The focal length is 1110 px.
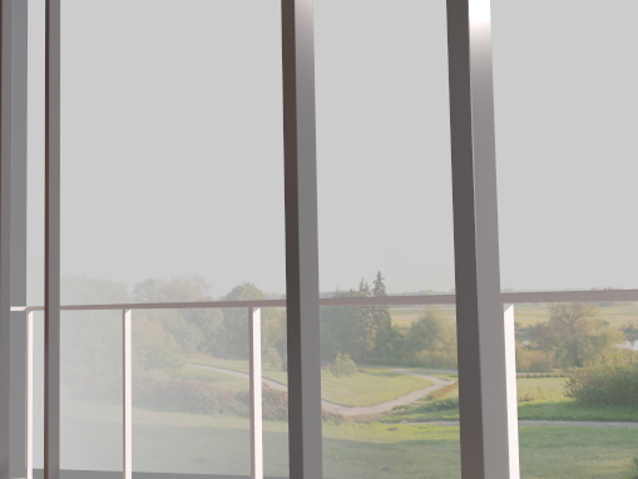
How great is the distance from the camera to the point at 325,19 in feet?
75.9

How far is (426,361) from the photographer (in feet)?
73.3

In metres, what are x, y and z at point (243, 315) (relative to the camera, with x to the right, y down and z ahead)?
(-1.57, 1.57, 23.10)

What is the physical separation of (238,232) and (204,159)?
173 centimetres

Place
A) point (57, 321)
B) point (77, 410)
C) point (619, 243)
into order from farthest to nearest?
point (77, 410), point (619, 243), point (57, 321)

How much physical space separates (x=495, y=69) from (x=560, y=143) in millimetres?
1943

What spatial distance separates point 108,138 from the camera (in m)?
23.9

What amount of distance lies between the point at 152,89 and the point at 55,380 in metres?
20.9

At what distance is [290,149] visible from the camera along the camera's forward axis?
1858 mm

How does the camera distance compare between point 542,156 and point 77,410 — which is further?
point 77,410

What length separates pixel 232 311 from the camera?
23147mm

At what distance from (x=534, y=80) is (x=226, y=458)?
9815 millimetres

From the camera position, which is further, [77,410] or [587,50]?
[77,410]

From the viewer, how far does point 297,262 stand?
6.00 feet

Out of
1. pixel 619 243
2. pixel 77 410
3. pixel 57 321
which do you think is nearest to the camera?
pixel 57 321

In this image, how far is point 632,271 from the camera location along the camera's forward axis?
2174cm

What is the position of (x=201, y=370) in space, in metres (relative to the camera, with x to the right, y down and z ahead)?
(-2.47, 2.74, 23.19)

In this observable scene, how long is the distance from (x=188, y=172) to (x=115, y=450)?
611 centimetres

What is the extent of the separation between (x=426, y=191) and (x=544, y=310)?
3.23m

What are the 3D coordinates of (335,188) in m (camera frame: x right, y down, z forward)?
(0.32, -1.04, 22.90)

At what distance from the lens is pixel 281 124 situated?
76.0 feet

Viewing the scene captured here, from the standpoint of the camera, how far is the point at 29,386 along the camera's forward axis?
21.2ft

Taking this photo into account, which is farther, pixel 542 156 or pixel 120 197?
pixel 120 197
